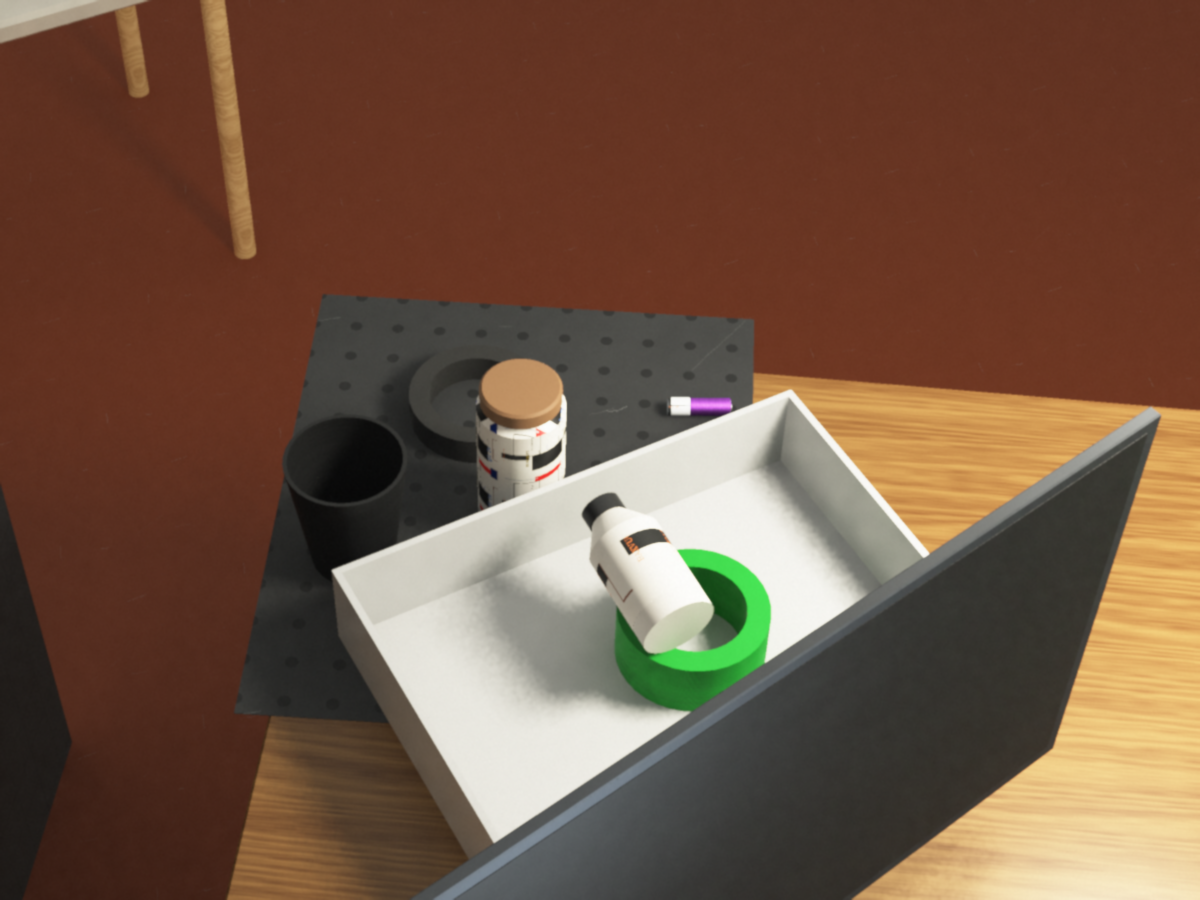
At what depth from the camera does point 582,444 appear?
65.28 inches

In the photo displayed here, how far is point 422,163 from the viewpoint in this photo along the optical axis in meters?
2.89

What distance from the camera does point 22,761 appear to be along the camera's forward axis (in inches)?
81.35

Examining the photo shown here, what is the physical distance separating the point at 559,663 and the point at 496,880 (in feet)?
1.84

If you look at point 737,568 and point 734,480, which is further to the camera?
point 734,480

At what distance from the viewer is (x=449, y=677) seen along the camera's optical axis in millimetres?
1499

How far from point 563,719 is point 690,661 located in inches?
3.96

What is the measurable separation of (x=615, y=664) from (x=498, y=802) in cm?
14.2

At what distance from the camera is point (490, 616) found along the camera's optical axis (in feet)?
5.04

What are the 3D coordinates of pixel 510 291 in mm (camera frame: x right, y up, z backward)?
(-116, 205, -2720)

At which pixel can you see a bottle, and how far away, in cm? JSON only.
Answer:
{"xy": [645, 575], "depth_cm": 143.2}

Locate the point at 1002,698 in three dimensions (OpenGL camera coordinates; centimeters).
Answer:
(23.8, -14.7, -124.6)

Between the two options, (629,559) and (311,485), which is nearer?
(629,559)

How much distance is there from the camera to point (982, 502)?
1629mm

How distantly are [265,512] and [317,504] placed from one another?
1.00 meters

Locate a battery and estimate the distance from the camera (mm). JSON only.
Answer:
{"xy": [699, 406], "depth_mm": 1672}

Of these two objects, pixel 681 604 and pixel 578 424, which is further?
pixel 578 424

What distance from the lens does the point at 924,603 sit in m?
1.08

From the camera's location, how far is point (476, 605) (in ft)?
5.06
